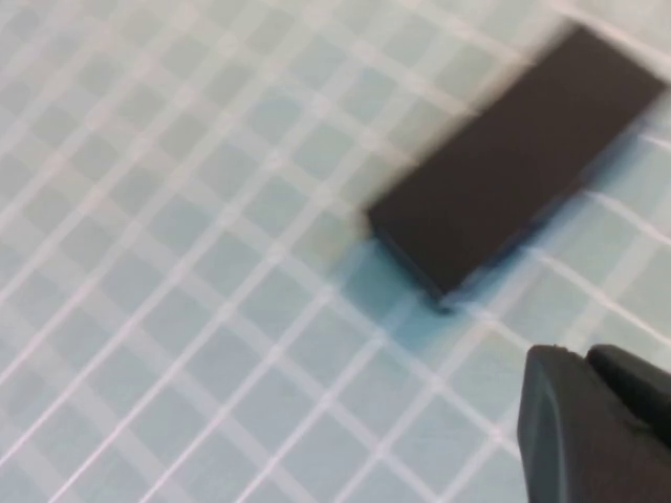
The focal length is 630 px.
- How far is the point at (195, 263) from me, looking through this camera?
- 15.9 inches.
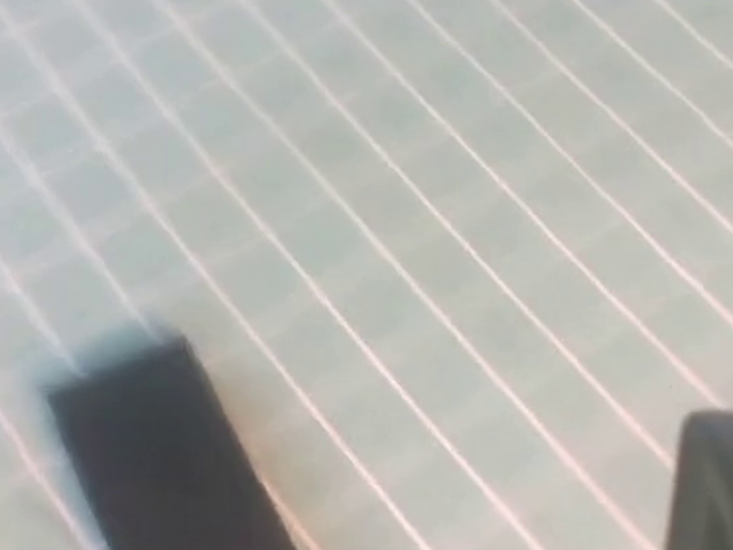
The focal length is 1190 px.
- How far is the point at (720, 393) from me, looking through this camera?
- 24.3 inches.
